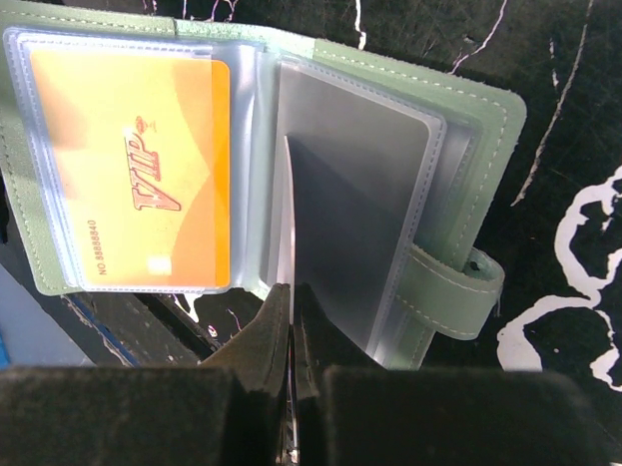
1. Depth estimate for the spot at x=147, y=139, please. Answer in a sentence.
Seen from the camera, the spot at x=147, y=139 lies at a depth of 13 centimeters.
2. Seen from the camera, which is farther off, the spot at x=135, y=205 or the spot at x=556, y=260? Answer in a sentence.
In this photo, of the spot at x=135, y=205 and the spot at x=556, y=260, the more distant one is the spot at x=135, y=205.
3. Which is at less depth: the spot at x=510, y=60 or the spot at x=360, y=288? Answer in a sentence.
Weighing the spot at x=510, y=60 against the spot at x=360, y=288 for camera distance, the nearer is the spot at x=510, y=60.
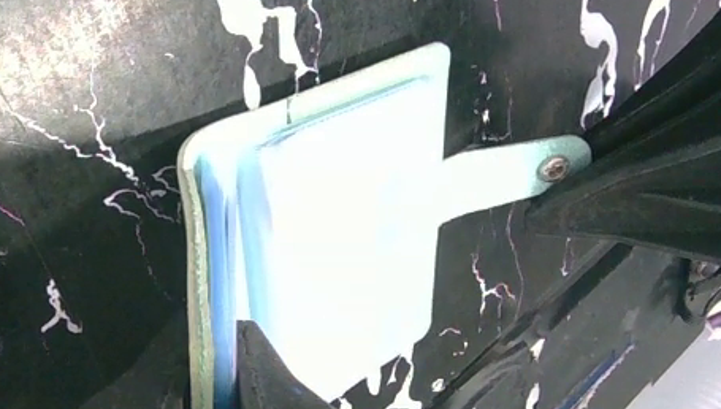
4. Depth estimate for the spot at x=143, y=26, please. Answer in a sentence.
Seen from the camera, the spot at x=143, y=26 lies at a depth of 14 centimeters.
5. Seen from the camera, which is farther off, the spot at x=487, y=181 or the spot at x=671, y=335? Answer in a sentence.
In this photo, of the spot at x=487, y=181 and the spot at x=671, y=335, the more distant one is the spot at x=671, y=335.
6. Which is at less depth: the spot at x=146, y=113 or the spot at x=480, y=225? Answer in a sentence.
Weighing the spot at x=146, y=113 against the spot at x=480, y=225 for camera distance, the nearer is the spot at x=146, y=113.
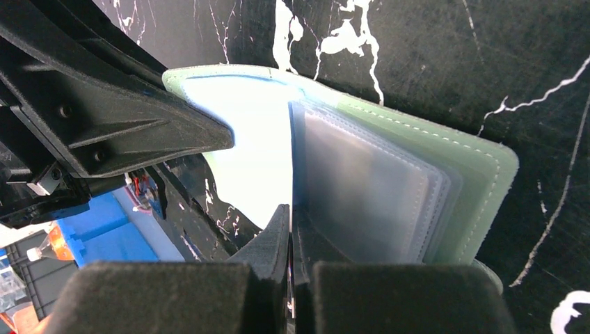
7. Depth estimate for the spot at x=313, y=143, please. Answer in a sentence.
Seen from the camera, the spot at x=313, y=143 lies at a depth of 13 centimeters.
8. Seen from the camera, which is farther off, the spot at x=22, y=96 or the spot at x=61, y=203? Answer in a sentence.
In this photo, of the spot at x=22, y=96 and the spot at x=61, y=203, the more distant one is the spot at x=61, y=203.
9. Which is at less depth: the spot at x=220, y=104 or the spot at x=37, y=299? Answer in a sentence.
Weighing the spot at x=220, y=104 against the spot at x=37, y=299 for camera distance, the nearer is the spot at x=220, y=104.
